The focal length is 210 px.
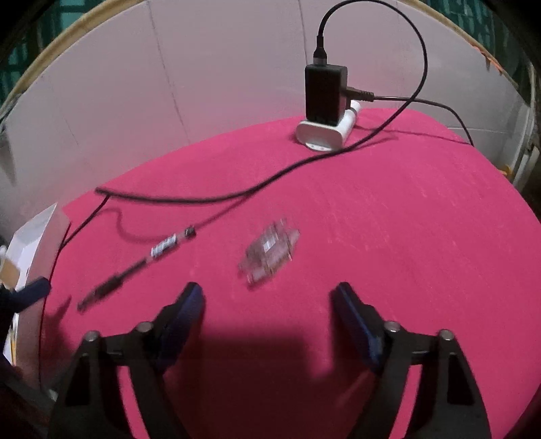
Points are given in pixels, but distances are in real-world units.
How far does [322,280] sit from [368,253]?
4.0 cm

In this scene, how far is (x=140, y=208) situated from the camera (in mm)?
204

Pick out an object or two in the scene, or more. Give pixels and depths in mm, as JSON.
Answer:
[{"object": "pink cloth", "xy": [405, 219], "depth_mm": 148}]

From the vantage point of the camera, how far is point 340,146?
0.687 ft

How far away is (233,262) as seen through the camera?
0.483 ft

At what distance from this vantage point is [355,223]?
153mm

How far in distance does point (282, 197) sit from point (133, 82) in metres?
0.257

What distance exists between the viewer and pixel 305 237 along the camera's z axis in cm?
15.2

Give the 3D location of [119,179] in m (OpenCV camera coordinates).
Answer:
(-0.236, -0.076, 0.262)

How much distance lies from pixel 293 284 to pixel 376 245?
68mm

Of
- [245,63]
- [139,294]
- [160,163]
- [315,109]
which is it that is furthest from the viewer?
[160,163]

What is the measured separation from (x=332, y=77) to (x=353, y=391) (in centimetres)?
24.9

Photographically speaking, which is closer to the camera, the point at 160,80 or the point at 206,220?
the point at 206,220

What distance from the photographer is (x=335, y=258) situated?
138 mm

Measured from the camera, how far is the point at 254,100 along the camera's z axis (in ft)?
0.852

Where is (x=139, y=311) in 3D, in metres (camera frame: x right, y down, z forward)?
(-0.099, 0.064, 0.128)

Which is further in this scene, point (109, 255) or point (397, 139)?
point (397, 139)

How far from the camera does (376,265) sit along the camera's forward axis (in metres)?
0.129
